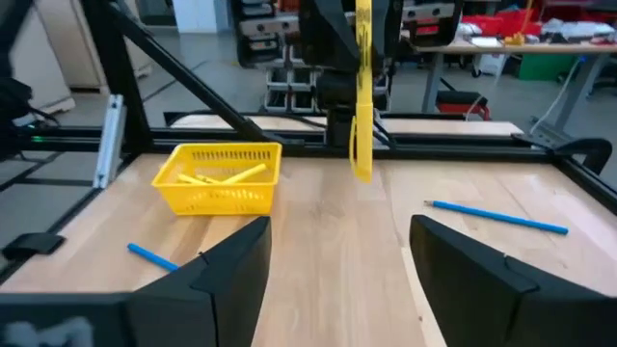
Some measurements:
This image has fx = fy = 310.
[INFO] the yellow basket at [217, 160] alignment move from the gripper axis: 16 cm to the left, 9 cm down
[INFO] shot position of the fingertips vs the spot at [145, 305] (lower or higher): higher
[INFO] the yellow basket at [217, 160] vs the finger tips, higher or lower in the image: higher
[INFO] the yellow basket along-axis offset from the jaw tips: 36 cm
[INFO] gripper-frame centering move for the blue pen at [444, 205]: 17 cm to the right, 13 cm down
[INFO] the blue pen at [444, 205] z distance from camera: 42 cm
